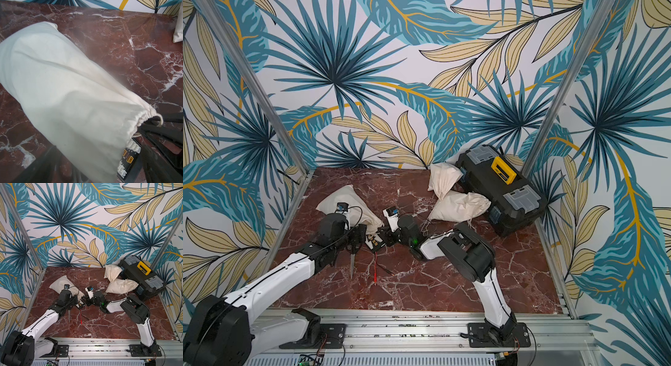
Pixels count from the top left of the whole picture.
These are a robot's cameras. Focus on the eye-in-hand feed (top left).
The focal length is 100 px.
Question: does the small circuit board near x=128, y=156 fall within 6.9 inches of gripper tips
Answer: yes

